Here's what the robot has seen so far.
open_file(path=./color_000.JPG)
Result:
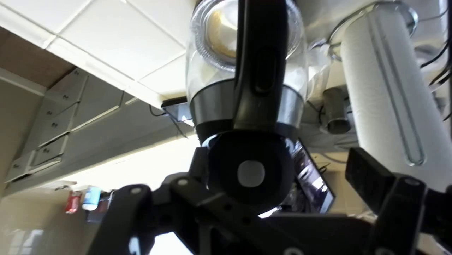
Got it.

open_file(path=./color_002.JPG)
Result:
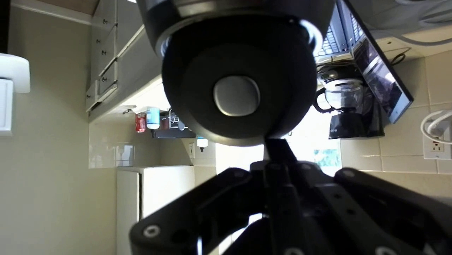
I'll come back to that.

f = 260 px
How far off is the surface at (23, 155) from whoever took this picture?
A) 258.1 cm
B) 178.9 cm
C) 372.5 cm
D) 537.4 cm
B
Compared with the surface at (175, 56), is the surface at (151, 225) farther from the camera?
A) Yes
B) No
B
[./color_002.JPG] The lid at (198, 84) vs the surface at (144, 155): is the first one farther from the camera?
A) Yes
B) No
B
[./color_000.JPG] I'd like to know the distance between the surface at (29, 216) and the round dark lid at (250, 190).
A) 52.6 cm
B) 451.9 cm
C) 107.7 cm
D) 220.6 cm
D
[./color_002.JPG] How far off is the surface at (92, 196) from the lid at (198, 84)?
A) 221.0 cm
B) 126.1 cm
A
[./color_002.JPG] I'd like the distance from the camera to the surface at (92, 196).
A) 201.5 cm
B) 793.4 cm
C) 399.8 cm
A
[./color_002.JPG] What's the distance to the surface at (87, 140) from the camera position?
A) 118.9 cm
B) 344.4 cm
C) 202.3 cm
C
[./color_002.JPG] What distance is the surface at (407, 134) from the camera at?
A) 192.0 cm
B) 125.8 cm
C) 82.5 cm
C
